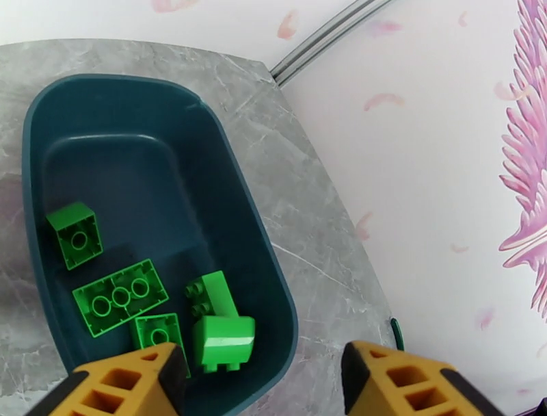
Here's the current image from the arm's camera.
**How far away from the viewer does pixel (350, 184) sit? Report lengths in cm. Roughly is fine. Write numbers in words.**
fifty-two centimetres

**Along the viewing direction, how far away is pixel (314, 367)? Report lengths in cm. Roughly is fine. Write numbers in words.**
twenty-eight centimetres

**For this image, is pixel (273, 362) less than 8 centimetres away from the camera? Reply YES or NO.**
NO

